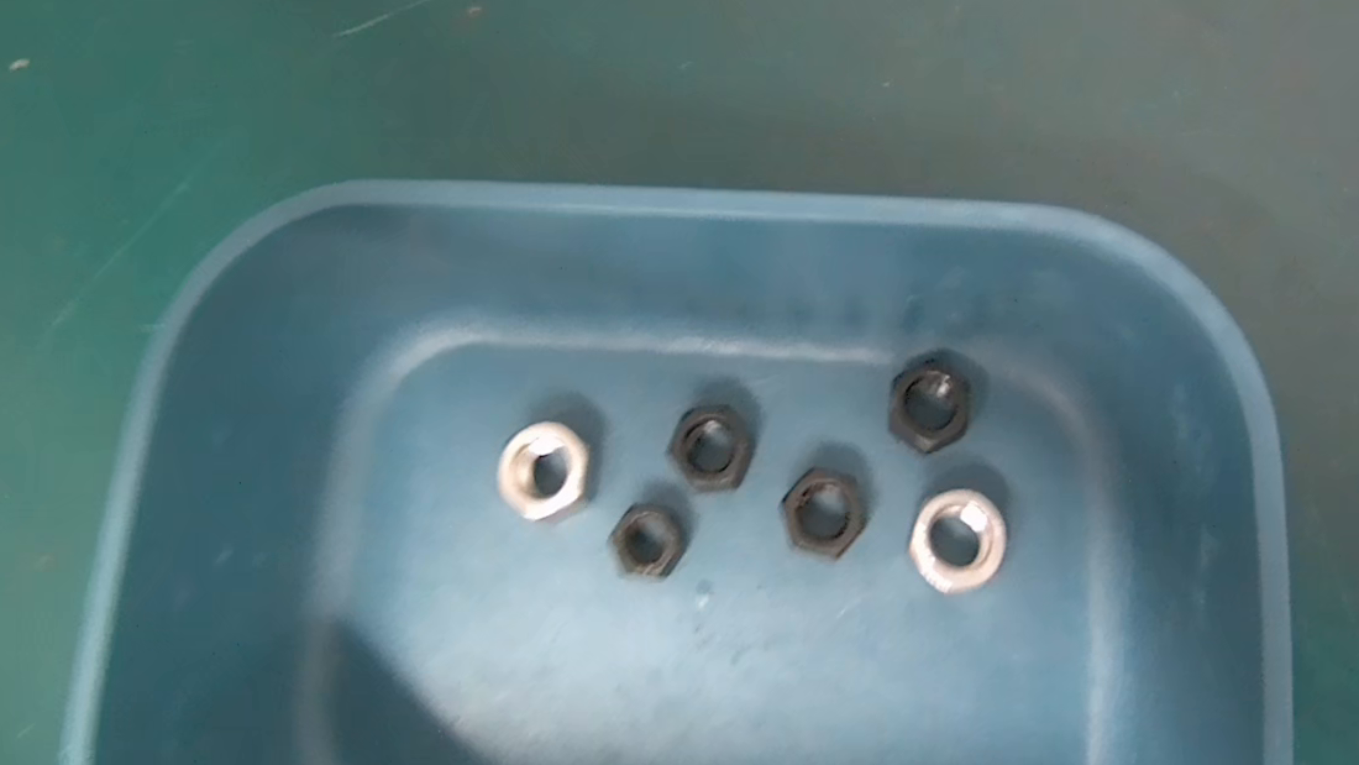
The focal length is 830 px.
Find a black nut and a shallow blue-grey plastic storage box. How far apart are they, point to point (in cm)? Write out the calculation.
Black nut: at (928, 394), depth: about 28.0 cm
Shallow blue-grey plastic storage box: at (286, 621), depth: about 26.4 cm
Offset in the image plane: about 21.9 cm
Depth offset = 28.0 - 26.4 = 1.6 cm
Distance = sqrt(offset in the image plane^2 + depth offset^2) = sqrt(21.9^2 + 1.6^2) = 22.0 cm
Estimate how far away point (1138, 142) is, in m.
0.312
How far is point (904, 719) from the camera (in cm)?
26.0
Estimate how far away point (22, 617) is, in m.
0.304
